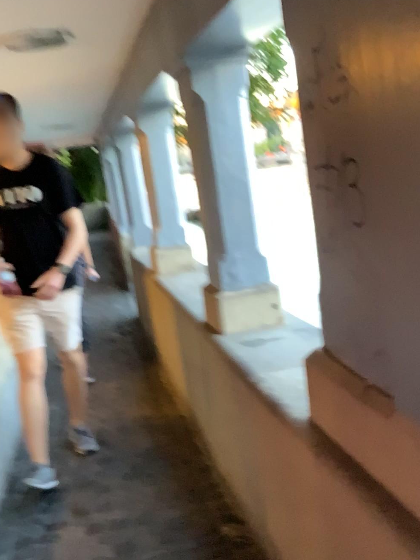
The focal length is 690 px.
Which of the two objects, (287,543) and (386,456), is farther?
(287,543)

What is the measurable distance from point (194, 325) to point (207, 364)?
0.32 meters

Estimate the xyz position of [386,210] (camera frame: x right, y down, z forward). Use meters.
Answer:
(0.31, -0.12, 1.21)

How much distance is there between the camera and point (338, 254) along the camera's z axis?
59.8 inches

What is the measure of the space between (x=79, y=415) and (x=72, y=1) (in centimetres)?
212

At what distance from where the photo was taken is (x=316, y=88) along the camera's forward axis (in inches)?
58.0

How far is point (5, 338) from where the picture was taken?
10.9 ft

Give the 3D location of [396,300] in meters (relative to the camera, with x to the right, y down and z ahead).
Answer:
(0.33, 0.04, 1.23)

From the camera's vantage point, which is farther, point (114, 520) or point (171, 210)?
point (171, 210)

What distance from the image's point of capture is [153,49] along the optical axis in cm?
310

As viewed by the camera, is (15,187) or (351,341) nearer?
(351,341)

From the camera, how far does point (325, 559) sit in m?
1.67

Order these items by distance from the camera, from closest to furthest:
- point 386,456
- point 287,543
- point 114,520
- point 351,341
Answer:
1. point 386,456
2. point 351,341
3. point 287,543
4. point 114,520

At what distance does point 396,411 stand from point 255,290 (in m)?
1.58

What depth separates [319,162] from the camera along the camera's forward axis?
1.54 meters

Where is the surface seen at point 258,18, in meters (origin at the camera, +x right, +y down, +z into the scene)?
(0.16, -0.85, 2.28)

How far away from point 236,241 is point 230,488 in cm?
102

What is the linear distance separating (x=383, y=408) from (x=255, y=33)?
5.16ft

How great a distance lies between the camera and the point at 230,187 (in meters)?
2.82

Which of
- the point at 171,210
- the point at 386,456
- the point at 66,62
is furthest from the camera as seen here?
the point at 171,210

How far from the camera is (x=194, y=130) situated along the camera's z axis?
2.76 metres

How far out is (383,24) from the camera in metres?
1.10

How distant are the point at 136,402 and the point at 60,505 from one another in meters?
1.33
